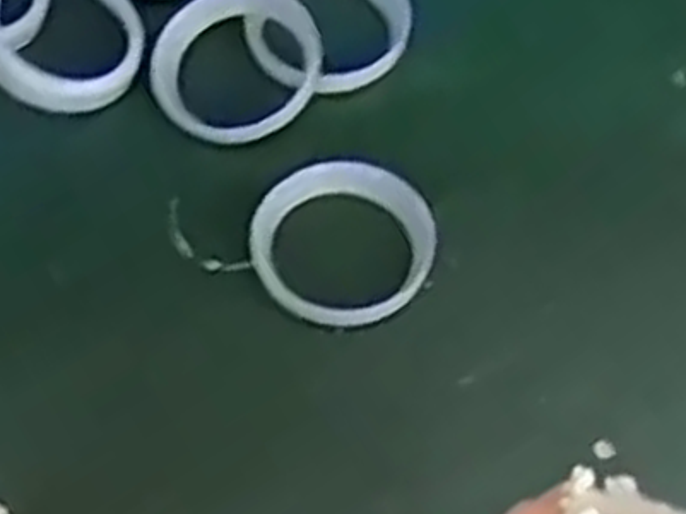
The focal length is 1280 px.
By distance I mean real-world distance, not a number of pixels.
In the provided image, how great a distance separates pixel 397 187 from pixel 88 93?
0.381 ft

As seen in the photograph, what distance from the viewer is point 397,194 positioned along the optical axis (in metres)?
0.441

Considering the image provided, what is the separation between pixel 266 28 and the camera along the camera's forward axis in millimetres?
477

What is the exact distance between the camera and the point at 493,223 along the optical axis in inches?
18.03

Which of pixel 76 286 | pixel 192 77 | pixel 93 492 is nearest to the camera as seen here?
pixel 93 492

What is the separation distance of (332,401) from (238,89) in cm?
13.2

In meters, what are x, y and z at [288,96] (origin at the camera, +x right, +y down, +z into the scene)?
(-0.020, -0.058, 0.469)

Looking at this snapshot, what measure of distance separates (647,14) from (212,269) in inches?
8.04

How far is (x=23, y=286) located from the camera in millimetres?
418

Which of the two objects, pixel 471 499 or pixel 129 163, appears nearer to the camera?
pixel 471 499

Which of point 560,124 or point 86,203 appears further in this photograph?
point 560,124

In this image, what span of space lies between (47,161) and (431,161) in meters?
0.138

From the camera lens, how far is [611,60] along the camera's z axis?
498 mm

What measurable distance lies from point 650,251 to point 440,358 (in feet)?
0.302

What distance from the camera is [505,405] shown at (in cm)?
41.5

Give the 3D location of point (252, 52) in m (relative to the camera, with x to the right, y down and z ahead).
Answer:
(-0.034, -0.076, 0.476)

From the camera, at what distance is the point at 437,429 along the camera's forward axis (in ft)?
1.329

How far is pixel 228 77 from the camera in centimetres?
47.2

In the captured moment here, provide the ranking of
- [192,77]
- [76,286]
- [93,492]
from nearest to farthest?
[93,492]
[76,286]
[192,77]

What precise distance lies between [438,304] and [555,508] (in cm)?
14.2

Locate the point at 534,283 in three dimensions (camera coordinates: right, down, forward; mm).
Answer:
(66, 9, 446)

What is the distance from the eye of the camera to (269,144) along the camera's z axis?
0.461 metres

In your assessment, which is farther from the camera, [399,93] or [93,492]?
[399,93]
